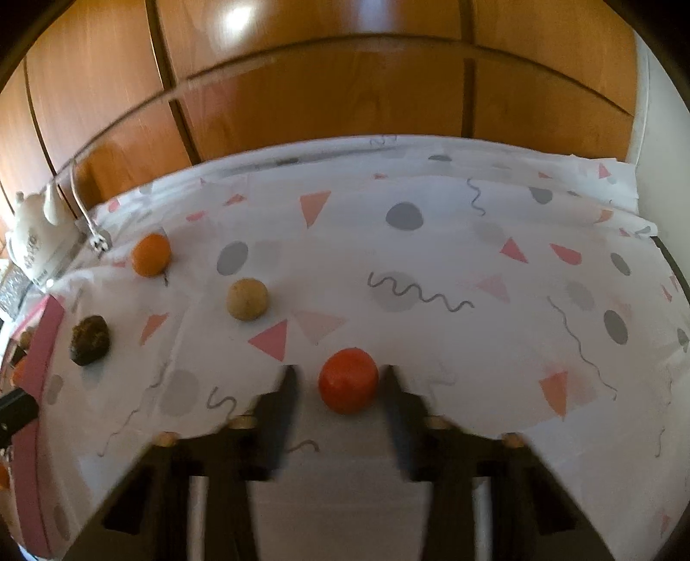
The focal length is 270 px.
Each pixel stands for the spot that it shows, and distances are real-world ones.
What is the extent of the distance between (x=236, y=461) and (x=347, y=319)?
101mm

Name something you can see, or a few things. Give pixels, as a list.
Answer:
- kettle [32, 235]

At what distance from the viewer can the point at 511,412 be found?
100mm

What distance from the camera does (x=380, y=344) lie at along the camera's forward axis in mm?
137

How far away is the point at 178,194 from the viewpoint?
0.981ft

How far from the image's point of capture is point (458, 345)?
0.426 ft

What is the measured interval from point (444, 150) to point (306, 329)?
271 mm

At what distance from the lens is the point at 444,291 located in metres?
0.15

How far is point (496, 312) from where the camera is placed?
0.14 metres

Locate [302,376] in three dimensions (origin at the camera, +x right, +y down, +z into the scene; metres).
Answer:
(-0.019, 0.039, 0.131)

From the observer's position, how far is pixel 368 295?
15.8 centimetres

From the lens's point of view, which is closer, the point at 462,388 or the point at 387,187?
the point at 462,388

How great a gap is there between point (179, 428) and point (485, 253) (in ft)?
0.74

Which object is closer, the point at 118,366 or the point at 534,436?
the point at 534,436

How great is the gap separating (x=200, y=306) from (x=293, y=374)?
9.9 cm

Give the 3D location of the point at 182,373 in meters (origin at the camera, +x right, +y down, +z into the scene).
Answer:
(-0.095, 0.045, 0.137)

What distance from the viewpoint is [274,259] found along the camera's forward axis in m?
0.19

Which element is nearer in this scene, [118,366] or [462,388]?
[462,388]
